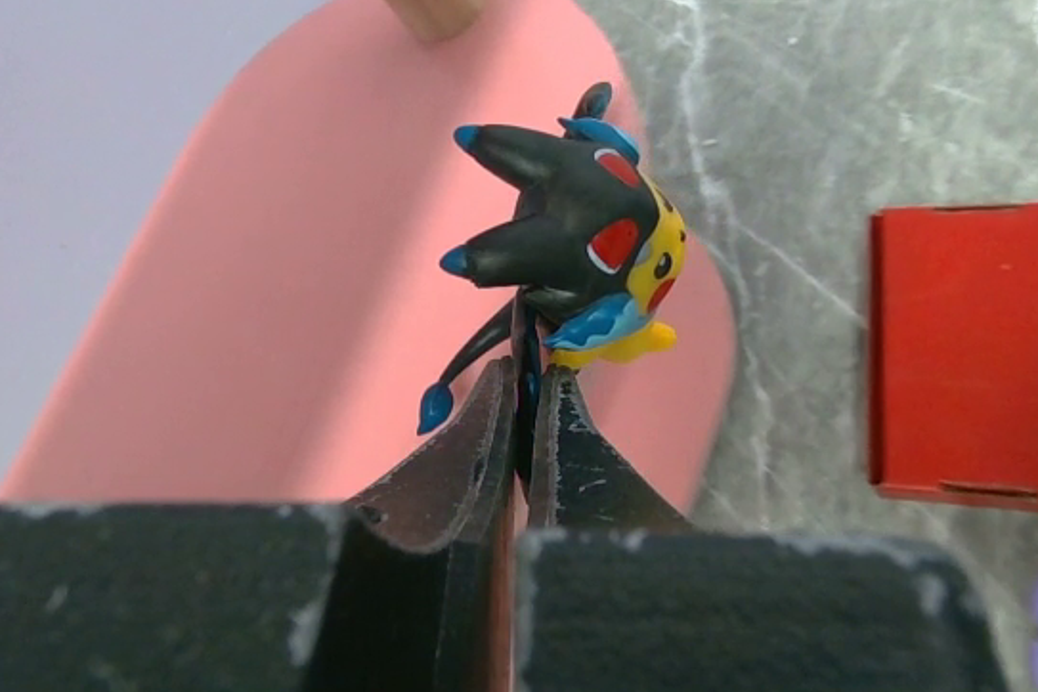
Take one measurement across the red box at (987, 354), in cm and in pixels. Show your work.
Actual size ~ 12.8 cm
Opposite edges: (987, 207), (987, 505)
Size in pixels = 505 - 207 = 298 px
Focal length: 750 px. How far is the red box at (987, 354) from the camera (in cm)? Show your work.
Distance = focal length * actual size / size in pixels = 750 * 12.8 / 298 = 32.2 cm
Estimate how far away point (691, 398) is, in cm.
34.5
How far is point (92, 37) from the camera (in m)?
0.394
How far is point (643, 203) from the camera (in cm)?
13.6
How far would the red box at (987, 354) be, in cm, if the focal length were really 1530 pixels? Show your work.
Distance = focal length * actual size / size in pixels = 1530 * 12.8 / 298 = 65.7 cm
